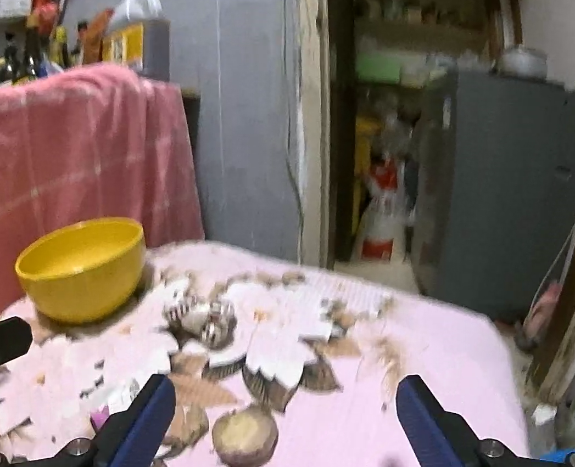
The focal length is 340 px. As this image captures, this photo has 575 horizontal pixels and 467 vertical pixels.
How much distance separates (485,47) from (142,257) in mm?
1987

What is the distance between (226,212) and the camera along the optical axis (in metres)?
0.716

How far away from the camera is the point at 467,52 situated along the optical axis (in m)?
1.512

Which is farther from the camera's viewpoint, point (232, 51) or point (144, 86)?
point (232, 51)

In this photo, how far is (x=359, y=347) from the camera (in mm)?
206

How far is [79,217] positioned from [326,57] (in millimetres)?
526

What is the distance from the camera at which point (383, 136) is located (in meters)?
1.481

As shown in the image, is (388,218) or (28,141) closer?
(28,141)

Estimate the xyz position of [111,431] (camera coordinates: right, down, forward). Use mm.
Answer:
(-45, 48, 66)

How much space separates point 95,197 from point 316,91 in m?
0.429

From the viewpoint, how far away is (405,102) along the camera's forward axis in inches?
58.35

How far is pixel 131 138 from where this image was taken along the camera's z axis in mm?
447

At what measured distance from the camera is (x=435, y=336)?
22.3 centimetres

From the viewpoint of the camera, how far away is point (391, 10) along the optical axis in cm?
150.4

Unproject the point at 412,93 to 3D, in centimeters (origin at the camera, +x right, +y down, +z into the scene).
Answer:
(62.9, -74.0, 154.9)

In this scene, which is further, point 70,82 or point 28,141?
point 70,82

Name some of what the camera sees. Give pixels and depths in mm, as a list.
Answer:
- grey fridge (498, 185): 863 mm
- pink cloth (10, 169): 266 mm
- pot (519, 62): 839 mm
- big oil jug (136, 34): 476 mm

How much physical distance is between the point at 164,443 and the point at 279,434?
6.8 cm
